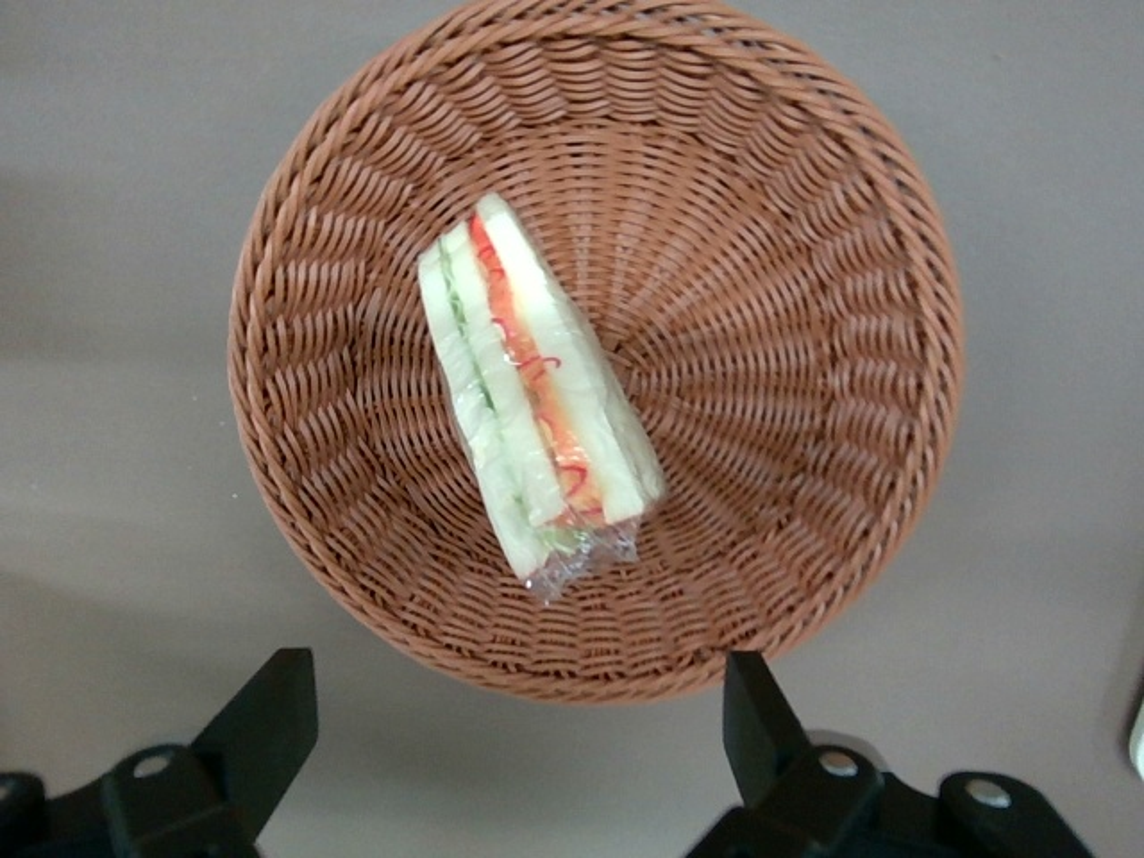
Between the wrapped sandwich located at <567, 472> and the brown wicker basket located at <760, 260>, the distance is 14.4 cm.
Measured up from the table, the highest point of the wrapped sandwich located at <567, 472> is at 13.4 cm.
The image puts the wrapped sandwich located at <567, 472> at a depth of 21.8 cm.
